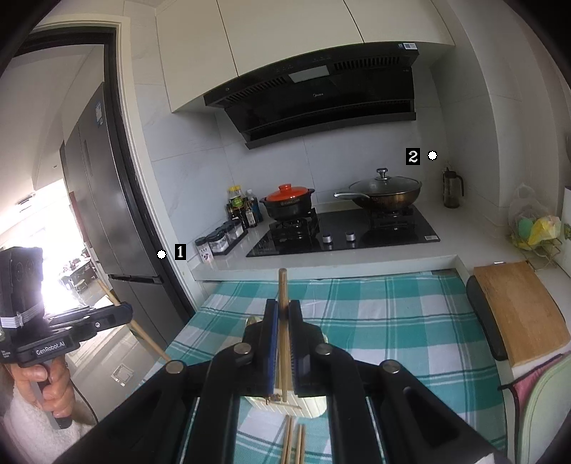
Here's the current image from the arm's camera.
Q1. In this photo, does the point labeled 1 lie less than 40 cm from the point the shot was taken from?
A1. no

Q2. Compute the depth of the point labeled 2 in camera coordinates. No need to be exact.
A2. Depth: 86 cm.

